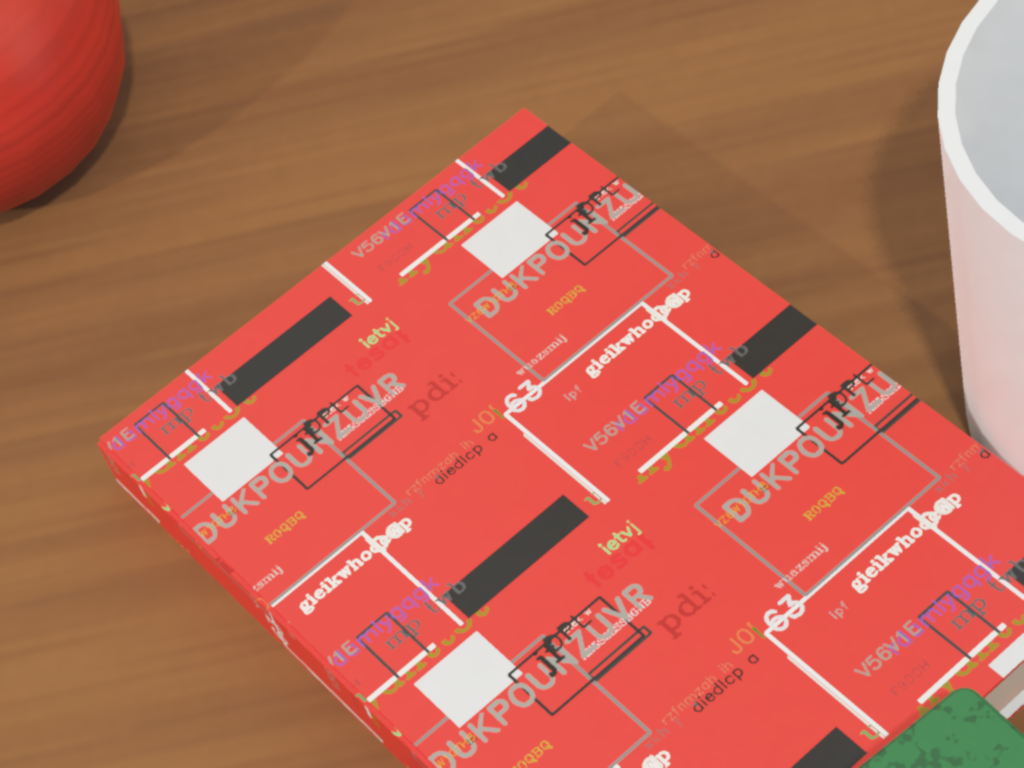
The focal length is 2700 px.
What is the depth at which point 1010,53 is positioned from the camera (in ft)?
1.672

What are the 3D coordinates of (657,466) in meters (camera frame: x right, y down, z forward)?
(0.029, 0.017, 0.541)

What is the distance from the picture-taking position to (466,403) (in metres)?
0.559

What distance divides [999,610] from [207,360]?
180 millimetres

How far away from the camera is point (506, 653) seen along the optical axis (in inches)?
20.51

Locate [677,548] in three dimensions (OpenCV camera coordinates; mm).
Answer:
(32, 32, 528)

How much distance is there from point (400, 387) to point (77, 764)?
10.2cm

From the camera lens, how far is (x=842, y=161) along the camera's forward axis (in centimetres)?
60.1

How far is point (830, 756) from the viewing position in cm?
49.5

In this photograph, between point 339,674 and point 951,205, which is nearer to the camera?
point 951,205

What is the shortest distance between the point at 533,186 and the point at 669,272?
41 millimetres

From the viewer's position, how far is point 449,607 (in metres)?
0.530

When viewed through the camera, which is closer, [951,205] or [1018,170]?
[951,205]

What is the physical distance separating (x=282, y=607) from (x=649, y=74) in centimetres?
16.7

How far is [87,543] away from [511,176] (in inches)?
4.81

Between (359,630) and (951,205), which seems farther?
(359,630)

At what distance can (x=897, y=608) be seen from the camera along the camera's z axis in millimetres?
511

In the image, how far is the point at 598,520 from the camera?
535 millimetres

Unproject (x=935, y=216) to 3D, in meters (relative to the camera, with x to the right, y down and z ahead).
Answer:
(0.092, -0.036, 0.586)

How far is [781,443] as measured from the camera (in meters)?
0.538

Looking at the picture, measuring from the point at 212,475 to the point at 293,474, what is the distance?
0.058 feet
